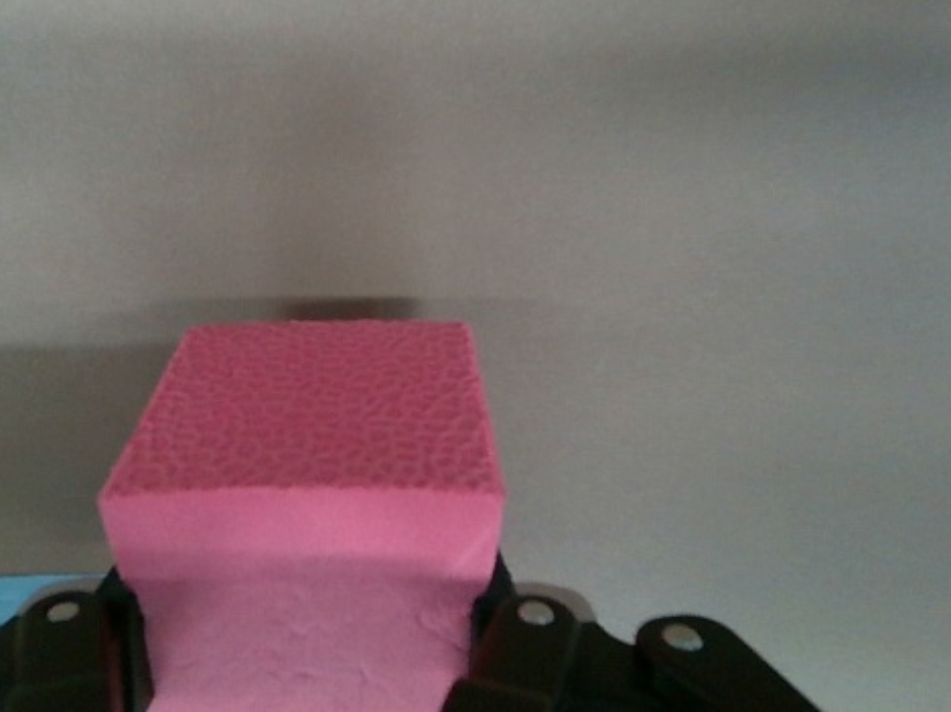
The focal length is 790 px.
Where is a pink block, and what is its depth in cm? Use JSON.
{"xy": [303, 495], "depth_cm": 11.8}
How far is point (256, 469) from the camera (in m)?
0.12
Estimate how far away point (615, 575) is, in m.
0.22
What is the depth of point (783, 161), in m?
0.18
